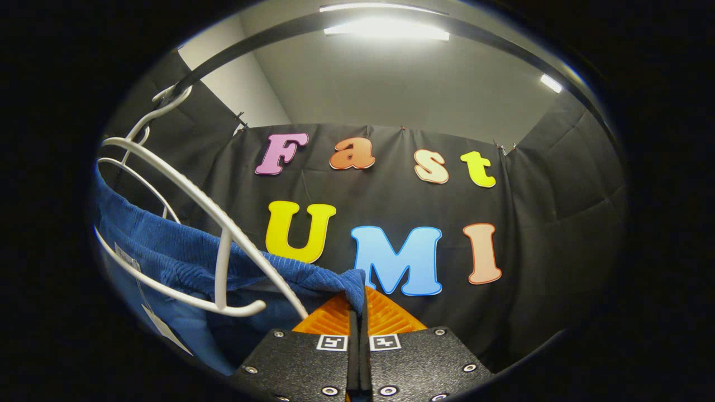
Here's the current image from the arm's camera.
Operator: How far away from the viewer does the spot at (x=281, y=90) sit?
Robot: 1765 millimeters.
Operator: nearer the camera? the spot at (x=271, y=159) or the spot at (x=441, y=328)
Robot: The spot at (x=441, y=328).
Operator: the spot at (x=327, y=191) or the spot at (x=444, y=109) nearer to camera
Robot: The spot at (x=327, y=191).
